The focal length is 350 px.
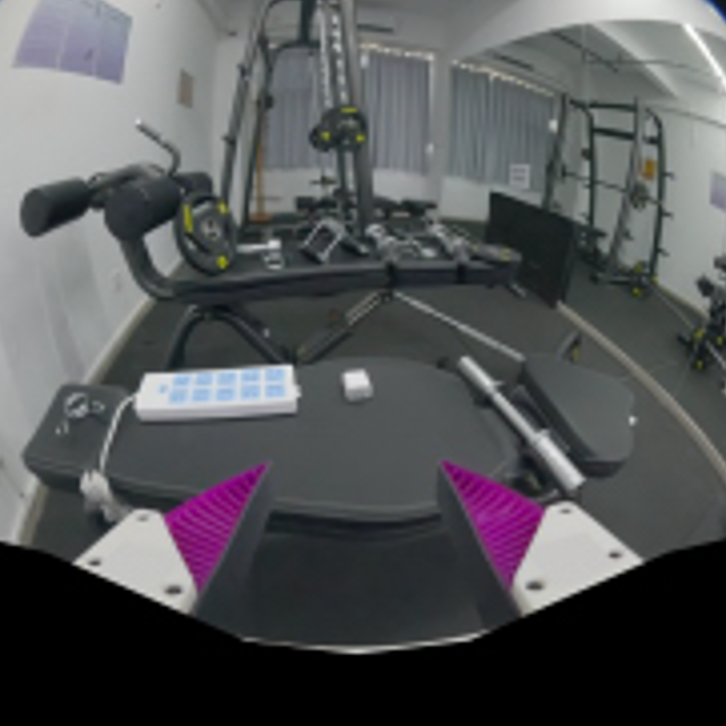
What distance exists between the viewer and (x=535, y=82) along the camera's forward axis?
3527mm

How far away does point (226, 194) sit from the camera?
2078 millimetres

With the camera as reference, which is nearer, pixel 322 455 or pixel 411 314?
pixel 322 455

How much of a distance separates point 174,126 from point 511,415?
2.934 meters

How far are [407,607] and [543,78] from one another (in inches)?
238.93

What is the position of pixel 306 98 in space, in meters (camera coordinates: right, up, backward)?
(-0.704, 3.318, -3.457)

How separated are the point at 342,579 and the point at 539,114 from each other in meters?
6.164

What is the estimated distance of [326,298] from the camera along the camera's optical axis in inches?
89.39

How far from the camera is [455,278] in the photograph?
1109 millimetres

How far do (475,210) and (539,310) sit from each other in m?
3.111

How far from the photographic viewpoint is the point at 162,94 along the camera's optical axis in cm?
157.0

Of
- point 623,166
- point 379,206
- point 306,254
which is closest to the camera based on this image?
point 306,254

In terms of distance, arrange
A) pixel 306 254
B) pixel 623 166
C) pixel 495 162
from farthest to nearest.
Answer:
1. pixel 495 162
2. pixel 623 166
3. pixel 306 254

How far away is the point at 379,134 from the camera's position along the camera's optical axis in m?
3.979

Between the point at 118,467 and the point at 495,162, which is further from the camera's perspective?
the point at 495,162

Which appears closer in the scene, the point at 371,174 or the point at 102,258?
the point at 102,258

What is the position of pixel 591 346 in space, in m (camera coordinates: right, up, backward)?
(1.503, 0.076, -1.950)

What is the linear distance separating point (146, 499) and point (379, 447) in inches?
14.90

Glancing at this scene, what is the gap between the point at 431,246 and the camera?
46.10 inches

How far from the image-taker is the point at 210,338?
1.796 m

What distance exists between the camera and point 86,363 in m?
1.222

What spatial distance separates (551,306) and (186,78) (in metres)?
3.569

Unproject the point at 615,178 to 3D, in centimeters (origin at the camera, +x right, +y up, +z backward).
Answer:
(360.5, 249.6, -341.6)
